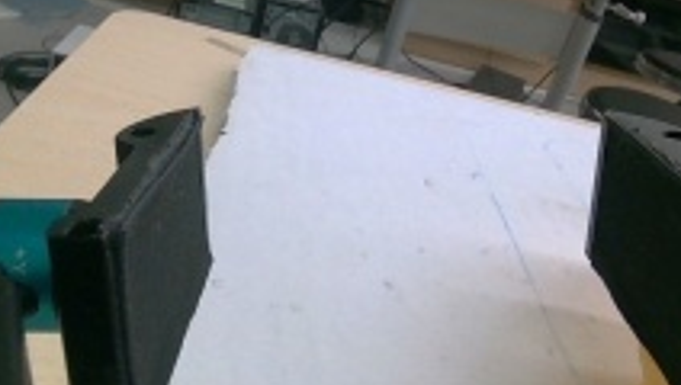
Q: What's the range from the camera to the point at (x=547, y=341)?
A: 10 in.
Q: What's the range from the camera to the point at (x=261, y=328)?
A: 8 in.
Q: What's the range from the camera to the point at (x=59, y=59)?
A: 59 in.
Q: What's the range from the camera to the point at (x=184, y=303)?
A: 4 in.
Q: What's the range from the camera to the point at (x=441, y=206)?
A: 12 in.
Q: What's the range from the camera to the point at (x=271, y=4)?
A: 64 in.
